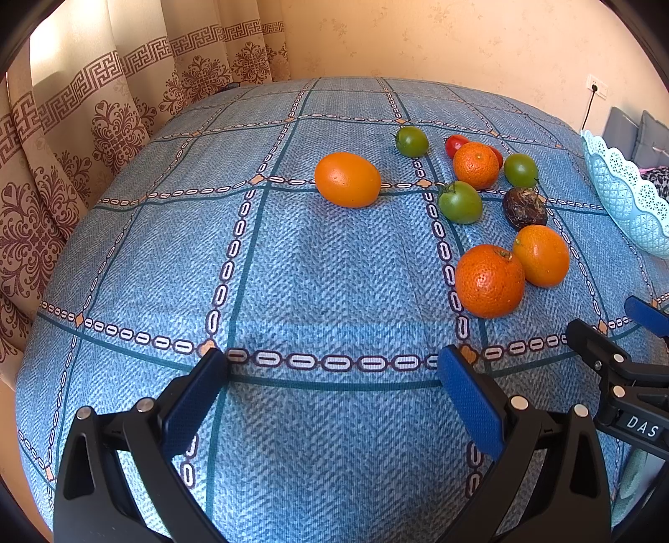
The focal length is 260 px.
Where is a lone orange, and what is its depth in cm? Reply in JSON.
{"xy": [347, 178], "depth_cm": 14.7}
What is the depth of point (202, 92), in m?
0.442
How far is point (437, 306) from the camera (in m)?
0.123
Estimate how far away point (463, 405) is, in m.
0.077
